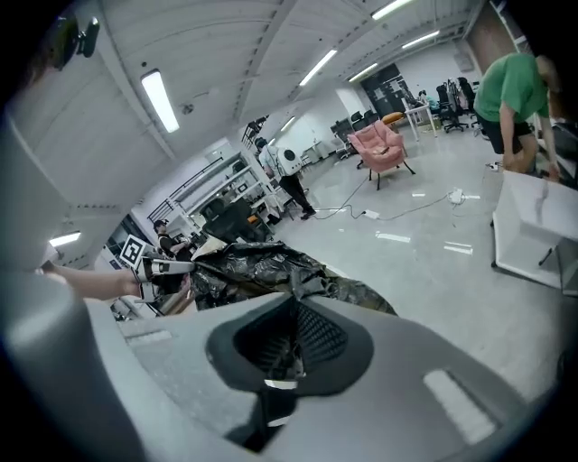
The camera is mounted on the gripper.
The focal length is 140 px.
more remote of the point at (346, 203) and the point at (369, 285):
The point at (346, 203)
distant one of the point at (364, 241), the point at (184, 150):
The point at (184, 150)
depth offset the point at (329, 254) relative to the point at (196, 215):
-1.44 m
